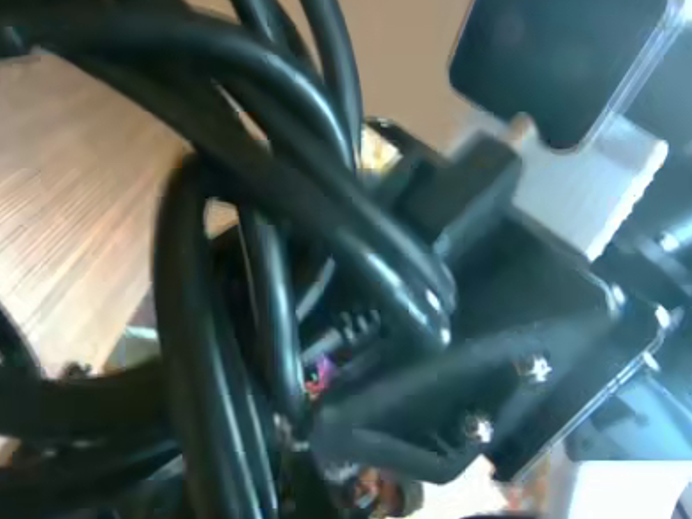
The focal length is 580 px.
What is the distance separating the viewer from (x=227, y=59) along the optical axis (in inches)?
3.19

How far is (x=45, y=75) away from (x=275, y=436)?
1.394 feet

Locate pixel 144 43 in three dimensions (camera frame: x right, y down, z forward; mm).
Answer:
(-28, -30, 77)

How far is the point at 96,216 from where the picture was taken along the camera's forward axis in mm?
543

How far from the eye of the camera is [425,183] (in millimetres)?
139

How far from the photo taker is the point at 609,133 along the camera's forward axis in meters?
0.142

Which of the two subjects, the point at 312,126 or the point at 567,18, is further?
the point at 567,18

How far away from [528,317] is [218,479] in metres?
0.084

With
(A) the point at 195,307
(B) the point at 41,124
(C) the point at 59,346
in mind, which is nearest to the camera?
(A) the point at 195,307

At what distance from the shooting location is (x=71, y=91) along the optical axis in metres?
0.454

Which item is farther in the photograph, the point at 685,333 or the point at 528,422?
the point at 685,333

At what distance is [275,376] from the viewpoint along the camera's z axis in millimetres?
90

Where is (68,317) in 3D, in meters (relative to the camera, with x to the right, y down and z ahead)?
(-0.263, 0.055, 0.513)

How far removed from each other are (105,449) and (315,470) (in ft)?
0.131

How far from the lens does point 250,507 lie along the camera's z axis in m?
0.070

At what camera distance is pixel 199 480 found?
0.233ft

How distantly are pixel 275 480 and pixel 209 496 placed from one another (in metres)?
0.010
